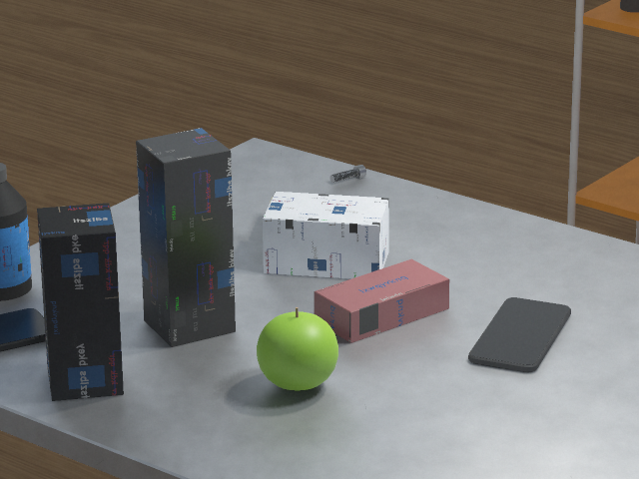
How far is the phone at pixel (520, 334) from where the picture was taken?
2.30 m

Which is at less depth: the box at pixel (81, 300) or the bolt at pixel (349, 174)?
the box

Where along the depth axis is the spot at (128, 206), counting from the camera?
2.62 m

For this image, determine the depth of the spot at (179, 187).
2.23 m

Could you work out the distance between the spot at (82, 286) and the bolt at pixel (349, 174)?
0.61 m

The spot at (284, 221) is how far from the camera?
2.42 m

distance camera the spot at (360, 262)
2.43 m

